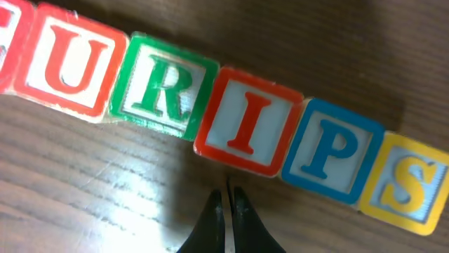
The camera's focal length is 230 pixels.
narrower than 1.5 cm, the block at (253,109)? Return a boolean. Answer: False
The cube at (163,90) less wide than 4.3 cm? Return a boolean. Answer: True
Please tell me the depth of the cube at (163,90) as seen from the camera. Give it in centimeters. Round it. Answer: 7
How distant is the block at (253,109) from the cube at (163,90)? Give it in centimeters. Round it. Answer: 3
